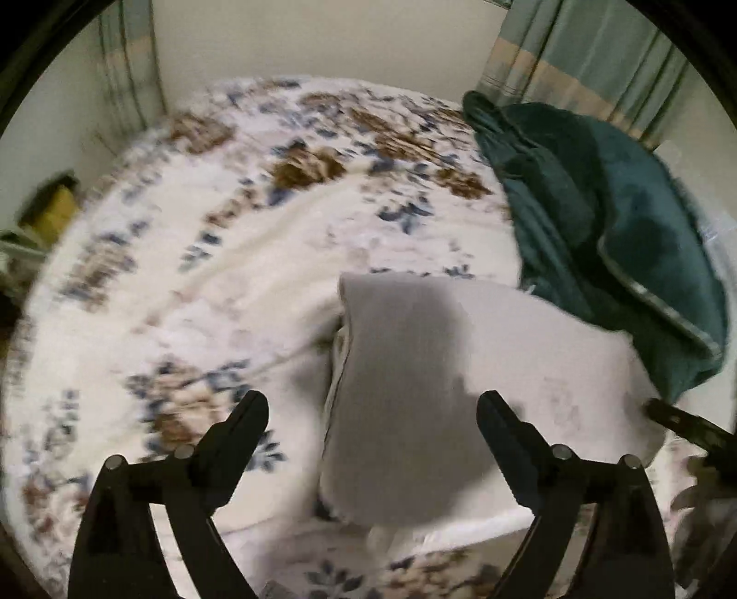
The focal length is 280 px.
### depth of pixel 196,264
It's 0.346 m away.

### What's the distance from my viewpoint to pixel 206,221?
The camera is 0.378 m from pixel 206,221.

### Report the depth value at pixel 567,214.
Around 0.398 m.

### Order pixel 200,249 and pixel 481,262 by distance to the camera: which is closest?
Pixel 200,249 is closer to the camera.

